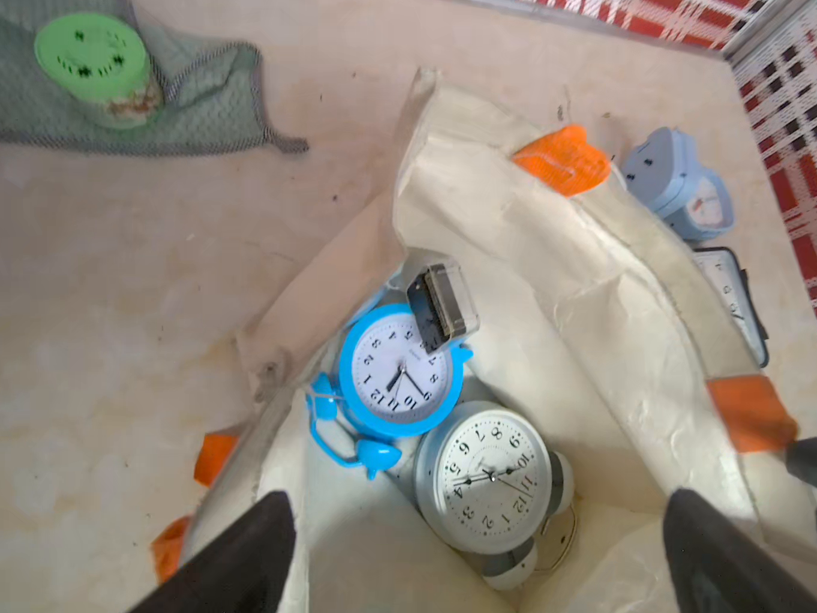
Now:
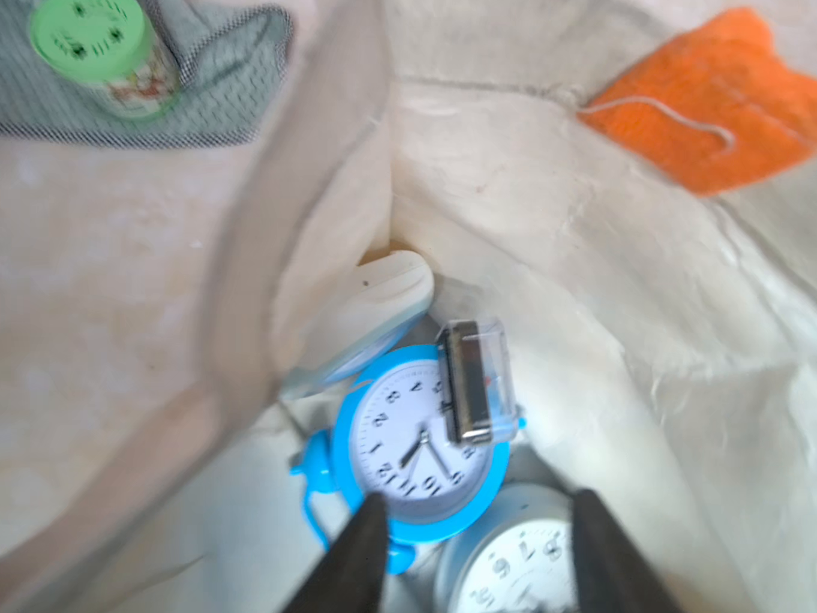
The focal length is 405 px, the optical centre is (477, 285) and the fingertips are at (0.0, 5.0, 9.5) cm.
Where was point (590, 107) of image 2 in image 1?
[516, 155]
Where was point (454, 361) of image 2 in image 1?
[433, 289]
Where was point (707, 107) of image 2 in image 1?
[563, 160]
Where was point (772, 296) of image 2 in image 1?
[603, 242]
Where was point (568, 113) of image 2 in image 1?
[505, 157]
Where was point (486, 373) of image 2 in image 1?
[456, 293]
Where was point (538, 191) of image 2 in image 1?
[485, 195]
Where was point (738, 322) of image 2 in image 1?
[592, 258]
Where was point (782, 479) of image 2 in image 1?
[619, 334]
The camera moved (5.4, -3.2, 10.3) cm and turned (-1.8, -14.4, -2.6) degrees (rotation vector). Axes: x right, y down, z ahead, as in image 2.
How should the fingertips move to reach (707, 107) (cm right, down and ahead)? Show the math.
Match in image 1: (563, 160)
Lens distortion: small, but non-square pixels can throw off triangulation
Depth by eye ≈ 8.4 cm
Right of the camera ≈ 4.8 cm
Down from the camera ≈ -3.5 cm
From the fingertips = (right, down, depth) − fingertips = (4.8, -3.5, 8.4) − (0.0, 5.0, 9.5) = (4.8, -8.5, -1.1) cm
Would closing now pinch that exact spot? no
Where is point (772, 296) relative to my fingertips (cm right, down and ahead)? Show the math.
Match in image 1: (603, 242)
Lens distortion: small, but non-square pixels can throw off triangulation
Depth by eye ≈ 11.5 cm
Right of the camera = (x − centre x) × depth ÷ focal length = (772 − 477) × 11.5 ÷ 405 = 8.4 cm
Down from the camera = (y − centre y) × depth ÷ focal length = (296 − 285) × 11.5 ÷ 405 = 0.3 cm
From the fingertips = (right, down, depth) − fingertips = (8.4, 0.3, 11.5) − (0.0, 5.0, 9.5) = (8.4, -4.7, 2.0) cm
Would closing now pinch that exact spot? no
